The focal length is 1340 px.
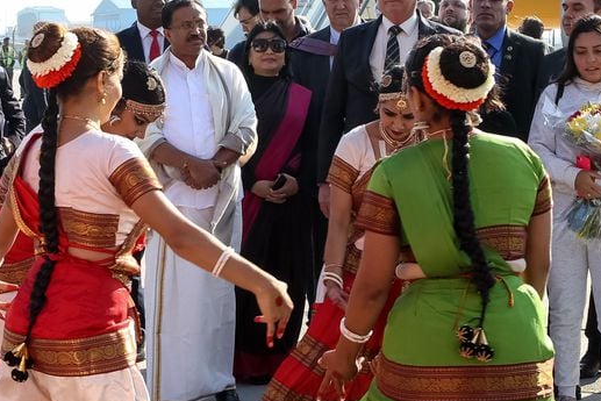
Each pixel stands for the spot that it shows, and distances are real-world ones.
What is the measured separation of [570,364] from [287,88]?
200 centimetres

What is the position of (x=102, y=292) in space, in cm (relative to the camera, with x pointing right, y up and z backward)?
(-51, -24, -349)

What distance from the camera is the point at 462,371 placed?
3.19 meters

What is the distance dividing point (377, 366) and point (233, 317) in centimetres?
307

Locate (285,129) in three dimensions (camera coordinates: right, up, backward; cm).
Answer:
(-7, 35, -663)

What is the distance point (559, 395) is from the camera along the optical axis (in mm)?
5809

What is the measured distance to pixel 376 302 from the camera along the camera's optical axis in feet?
10.8

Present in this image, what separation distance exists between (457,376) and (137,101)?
6.93ft

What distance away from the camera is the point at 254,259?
6698 millimetres

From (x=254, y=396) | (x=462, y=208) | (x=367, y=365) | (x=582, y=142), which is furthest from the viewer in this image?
(x=254, y=396)

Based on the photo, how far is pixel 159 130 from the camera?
6.15 metres

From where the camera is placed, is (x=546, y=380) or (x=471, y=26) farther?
(x=471, y=26)

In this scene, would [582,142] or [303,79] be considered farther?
[303,79]

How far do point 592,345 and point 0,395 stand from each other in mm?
3862

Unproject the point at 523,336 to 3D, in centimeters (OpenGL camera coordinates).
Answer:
(54, -33, -322)

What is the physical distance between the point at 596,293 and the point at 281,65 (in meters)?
1.99

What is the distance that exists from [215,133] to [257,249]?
772mm

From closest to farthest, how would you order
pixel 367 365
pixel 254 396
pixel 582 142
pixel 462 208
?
1. pixel 462 208
2. pixel 367 365
3. pixel 582 142
4. pixel 254 396

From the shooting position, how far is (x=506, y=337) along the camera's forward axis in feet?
10.5

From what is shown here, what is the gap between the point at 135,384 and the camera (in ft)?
11.5

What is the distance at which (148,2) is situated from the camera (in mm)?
7074

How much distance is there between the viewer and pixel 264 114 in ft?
21.9

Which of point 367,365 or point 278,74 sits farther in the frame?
point 278,74
